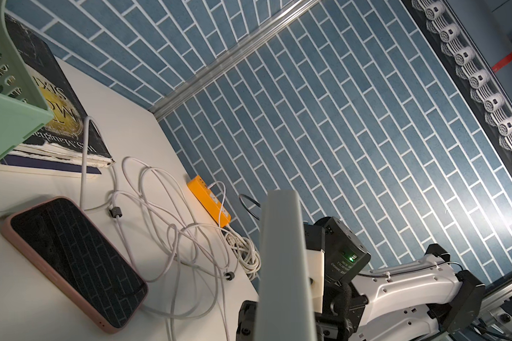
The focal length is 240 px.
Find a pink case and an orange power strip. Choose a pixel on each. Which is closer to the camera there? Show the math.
Pink case: pixel (13, 237), depth ≈ 21.7 cm
Orange power strip: pixel (203, 193), depth ≈ 66.1 cm
Compare the depths: 21.7 < 66.1
Closer to the camera: pink case
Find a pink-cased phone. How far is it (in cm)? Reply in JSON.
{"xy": [51, 231], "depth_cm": 24.5}
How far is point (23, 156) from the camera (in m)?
0.26
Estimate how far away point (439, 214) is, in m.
0.71
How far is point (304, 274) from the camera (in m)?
0.07
